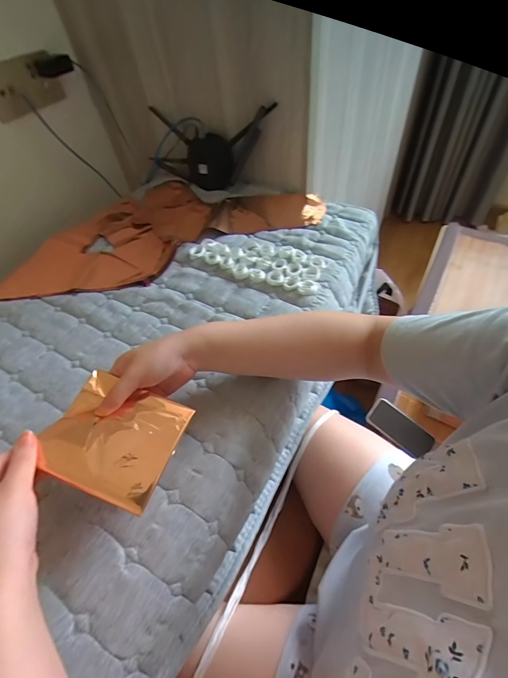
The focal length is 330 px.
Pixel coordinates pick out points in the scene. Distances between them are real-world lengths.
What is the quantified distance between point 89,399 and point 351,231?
53.9 cm

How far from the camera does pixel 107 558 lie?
341 mm

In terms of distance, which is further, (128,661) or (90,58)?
(90,58)

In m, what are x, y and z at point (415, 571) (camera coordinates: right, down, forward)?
(0.125, 0.180, 0.254)

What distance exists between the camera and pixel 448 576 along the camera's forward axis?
0.230m

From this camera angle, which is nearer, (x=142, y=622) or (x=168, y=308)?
(x=142, y=622)

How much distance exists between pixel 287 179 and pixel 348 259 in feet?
0.830

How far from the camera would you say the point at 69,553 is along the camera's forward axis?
34.9 cm

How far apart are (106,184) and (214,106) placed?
0.331m

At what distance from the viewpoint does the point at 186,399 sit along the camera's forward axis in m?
0.446

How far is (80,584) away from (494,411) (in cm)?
42.5

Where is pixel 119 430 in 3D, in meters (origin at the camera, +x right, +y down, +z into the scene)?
(-0.146, 0.100, 0.355)

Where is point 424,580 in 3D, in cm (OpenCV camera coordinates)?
(12.7, 18.0, 24.4)

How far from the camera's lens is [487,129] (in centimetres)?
149.5

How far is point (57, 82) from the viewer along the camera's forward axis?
28.70 inches

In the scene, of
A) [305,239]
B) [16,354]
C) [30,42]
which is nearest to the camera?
[16,354]

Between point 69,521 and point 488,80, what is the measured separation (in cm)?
201.4

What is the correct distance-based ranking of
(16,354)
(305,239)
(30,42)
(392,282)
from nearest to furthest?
(16,354) → (305,239) → (30,42) → (392,282)

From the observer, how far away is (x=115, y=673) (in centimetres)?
29.6

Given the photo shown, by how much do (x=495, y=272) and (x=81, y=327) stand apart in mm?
1212

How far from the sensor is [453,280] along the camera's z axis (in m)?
1.060

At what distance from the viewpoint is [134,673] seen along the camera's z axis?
0.307 meters
